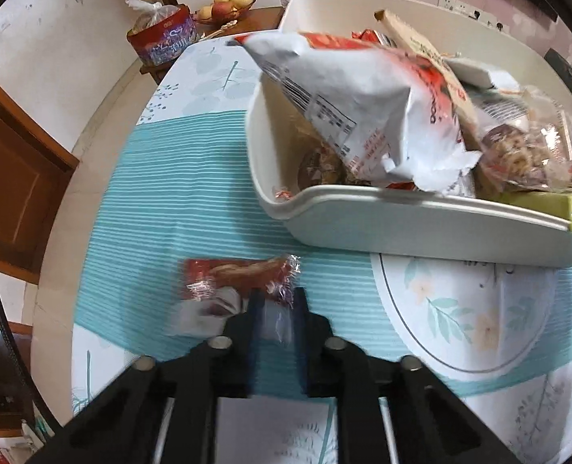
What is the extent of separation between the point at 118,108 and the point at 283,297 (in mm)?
2023

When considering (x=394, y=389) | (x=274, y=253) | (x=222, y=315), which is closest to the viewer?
(x=394, y=389)

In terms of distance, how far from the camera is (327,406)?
11.9 cm

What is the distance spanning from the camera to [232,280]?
0.135 m

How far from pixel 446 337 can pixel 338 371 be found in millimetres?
100

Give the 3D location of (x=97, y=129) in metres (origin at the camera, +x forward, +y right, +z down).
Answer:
(1.343, -1.396, -0.782)

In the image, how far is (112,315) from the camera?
15.1 cm

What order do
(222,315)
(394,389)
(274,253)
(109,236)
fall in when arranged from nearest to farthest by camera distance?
(394,389)
(222,315)
(274,253)
(109,236)

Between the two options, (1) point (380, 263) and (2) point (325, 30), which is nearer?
(1) point (380, 263)

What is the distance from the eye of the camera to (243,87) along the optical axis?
0.219 meters

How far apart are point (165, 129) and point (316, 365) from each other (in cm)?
24.1

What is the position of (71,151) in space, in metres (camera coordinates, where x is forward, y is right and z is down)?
(1.229, -1.550, -0.598)

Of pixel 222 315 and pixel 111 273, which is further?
pixel 111 273

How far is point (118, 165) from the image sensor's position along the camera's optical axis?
0.206 m

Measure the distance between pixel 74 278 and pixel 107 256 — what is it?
4.120 feet

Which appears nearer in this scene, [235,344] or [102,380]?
[235,344]

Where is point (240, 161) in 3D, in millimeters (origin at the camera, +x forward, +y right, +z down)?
(184, -35, -55)

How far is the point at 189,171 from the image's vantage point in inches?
7.37

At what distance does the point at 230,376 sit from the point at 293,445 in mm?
98

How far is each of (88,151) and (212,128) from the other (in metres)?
1.765

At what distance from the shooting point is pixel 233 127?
0.650 feet

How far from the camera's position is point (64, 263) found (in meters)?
0.982

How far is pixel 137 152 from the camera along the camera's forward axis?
20.8 cm
